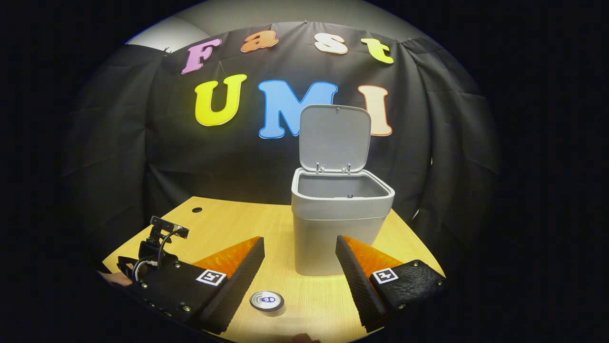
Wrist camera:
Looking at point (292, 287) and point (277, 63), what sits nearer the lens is point (292, 287).
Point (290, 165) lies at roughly 67.2 cm from the camera.
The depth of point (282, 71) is 53.6 cm.
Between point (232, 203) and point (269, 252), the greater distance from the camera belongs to point (232, 203).
